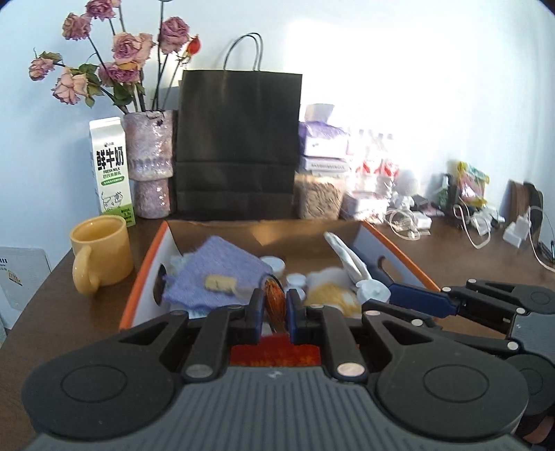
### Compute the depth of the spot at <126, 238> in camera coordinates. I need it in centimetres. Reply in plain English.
The spot at <126, 238> appears at a camera distance of 33.5cm.

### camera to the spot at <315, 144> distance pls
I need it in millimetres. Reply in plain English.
The range from the camera to the spot at <315, 144> is 501mm.

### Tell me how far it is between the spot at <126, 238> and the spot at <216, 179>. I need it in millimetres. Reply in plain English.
Measured in 3D, the distance from the spot at <126, 238> to the spot at <216, 179> is 246mm.

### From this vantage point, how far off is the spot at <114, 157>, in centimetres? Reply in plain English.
From the viewpoint of this photo, the spot at <114, 157> is 42.2cm away.

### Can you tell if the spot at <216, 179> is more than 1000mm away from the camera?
No

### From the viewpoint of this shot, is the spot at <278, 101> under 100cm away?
Yes

